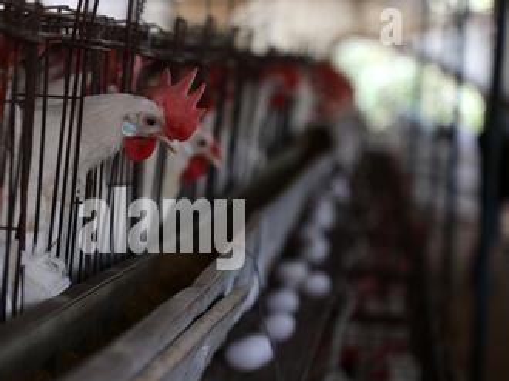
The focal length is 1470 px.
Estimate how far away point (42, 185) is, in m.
1.350
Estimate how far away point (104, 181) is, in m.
1.474
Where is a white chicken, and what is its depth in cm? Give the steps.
Pixel: (101, 144)
Edge pixels: (28, 196), (195, 76)
Apparent size = sqrt((195 - 28)**2 + (196 - 76)**2) = 206 px
Physical size ~ 19.3 cm
Distance from the camera = focal length * physical size / apparent size = 1470 * 19.3 / 206 = 137.7 cm
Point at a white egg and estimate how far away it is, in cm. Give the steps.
Pixel: (249, 352)
Edge pixels: (227, 360), (272, 346)
Apparent size = sqrt((272 - 227)**2 + (360 - 346)**2) = 47 px
Physical size ~ 5.2 cm
Distance from the camera = focal length * physical size / apparent size = 1470 * 5.2 / 47 = 162.6 cm
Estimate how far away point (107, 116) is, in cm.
138.0
